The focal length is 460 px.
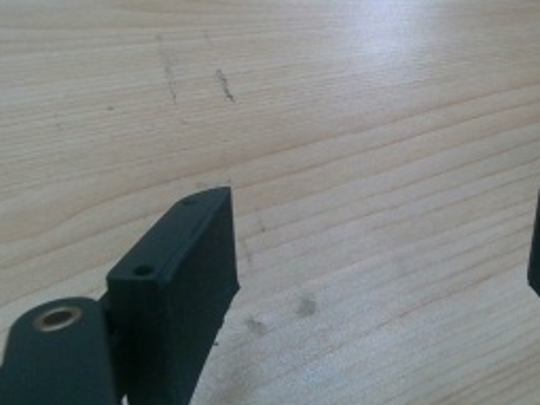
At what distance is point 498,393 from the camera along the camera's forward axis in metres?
0.131

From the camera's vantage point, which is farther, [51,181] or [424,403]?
[51,181]

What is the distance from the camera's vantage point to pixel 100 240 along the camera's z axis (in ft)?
0.516

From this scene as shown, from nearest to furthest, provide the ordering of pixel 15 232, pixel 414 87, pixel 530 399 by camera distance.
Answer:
1. pixel 530 399
2. pixel 15 232
3. pixel 414 87

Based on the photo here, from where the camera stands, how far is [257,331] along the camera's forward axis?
0.141 meters

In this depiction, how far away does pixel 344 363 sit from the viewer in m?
0.136

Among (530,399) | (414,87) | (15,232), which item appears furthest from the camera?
(414,87)

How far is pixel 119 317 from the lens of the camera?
7.3cm

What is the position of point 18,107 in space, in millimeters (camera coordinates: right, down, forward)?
(-94, -36, 188)

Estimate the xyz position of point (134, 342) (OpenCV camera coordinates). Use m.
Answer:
(-0.020, 0.021, 0.073)

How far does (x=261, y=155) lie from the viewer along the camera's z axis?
177mm

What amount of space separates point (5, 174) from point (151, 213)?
0.052 meters

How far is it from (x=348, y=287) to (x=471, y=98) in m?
0.112

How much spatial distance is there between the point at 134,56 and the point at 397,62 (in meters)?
0.117

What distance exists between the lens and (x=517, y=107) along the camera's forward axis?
0.197 metres

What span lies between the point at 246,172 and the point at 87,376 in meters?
0.119

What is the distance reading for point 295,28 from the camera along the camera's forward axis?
0.722 feet

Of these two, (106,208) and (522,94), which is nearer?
(106,208)

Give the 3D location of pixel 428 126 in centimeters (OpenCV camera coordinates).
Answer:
(6.8, -3.3, 18.9)

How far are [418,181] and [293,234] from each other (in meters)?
0.054

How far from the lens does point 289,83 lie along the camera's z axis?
199mm

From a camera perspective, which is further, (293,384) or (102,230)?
(102,230)

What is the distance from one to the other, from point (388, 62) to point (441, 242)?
9.6 centimetres
